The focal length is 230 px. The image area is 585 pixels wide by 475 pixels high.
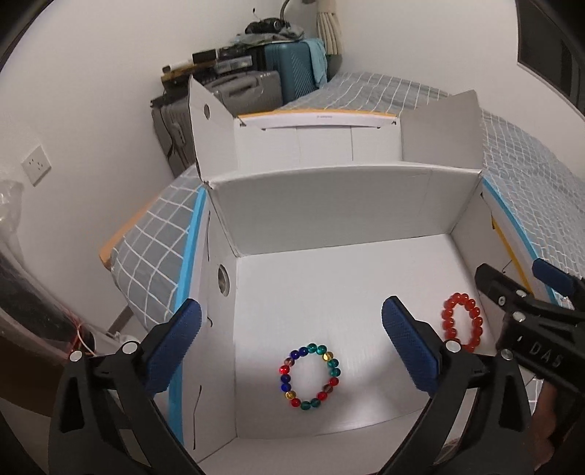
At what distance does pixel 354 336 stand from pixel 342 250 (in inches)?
4.47

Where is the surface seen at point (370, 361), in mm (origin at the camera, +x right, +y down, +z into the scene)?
(83, 127, 199)

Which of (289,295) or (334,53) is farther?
(334,53)

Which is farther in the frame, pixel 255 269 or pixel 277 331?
pixel 255 269

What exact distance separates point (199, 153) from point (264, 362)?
8.61 inches

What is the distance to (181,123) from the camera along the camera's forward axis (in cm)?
52.8

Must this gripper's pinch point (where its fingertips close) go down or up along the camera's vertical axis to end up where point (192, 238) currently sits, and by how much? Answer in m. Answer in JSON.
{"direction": "up", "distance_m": 0.036}

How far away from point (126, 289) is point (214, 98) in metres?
0.318

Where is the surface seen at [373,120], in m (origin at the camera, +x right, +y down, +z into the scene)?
(0.169, -0.244, 0.391)

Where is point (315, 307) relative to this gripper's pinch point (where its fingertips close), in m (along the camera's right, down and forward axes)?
(0.028, 0.041, 0.113)

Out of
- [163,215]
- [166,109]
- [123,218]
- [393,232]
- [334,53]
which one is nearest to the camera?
[393,232]

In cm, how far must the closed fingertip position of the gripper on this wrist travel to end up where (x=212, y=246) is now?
10.6

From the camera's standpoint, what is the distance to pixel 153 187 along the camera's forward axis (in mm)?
732

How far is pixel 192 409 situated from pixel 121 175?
2.613ft

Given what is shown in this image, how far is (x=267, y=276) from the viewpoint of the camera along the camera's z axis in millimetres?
270

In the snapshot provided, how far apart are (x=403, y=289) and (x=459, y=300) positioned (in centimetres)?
8.3

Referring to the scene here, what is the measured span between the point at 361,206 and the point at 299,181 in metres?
0.079

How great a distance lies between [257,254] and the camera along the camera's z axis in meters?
0.289

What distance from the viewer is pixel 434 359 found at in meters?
0.060

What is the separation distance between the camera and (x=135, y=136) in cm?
58.1

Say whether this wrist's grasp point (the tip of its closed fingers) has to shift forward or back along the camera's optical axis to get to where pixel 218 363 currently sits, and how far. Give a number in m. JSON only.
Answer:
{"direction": "forward", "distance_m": 0.034}

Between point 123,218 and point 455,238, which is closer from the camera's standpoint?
point 455,238

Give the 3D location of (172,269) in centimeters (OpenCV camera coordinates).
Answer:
(-16.1, 3.9, 27.2)

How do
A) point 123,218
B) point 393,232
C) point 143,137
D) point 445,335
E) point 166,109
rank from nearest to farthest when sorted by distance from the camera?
point 445,335
point 393,232
point 166,109
point 143,137
point 123,218

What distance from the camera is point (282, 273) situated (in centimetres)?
27.2

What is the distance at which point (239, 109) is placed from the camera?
2.041ft

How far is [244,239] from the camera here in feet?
0.861
